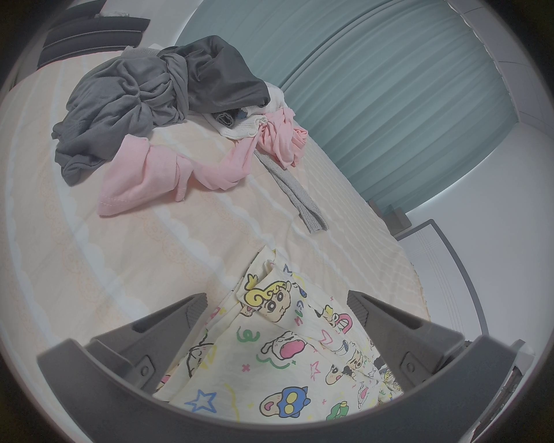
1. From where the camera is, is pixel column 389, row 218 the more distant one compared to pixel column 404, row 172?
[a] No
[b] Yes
b
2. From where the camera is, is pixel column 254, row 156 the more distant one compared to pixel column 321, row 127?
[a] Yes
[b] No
b
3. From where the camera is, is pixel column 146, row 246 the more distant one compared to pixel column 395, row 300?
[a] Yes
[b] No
b
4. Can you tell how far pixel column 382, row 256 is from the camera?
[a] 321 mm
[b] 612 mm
b
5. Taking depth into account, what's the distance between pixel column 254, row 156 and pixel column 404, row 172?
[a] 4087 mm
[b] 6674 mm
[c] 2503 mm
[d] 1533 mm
d
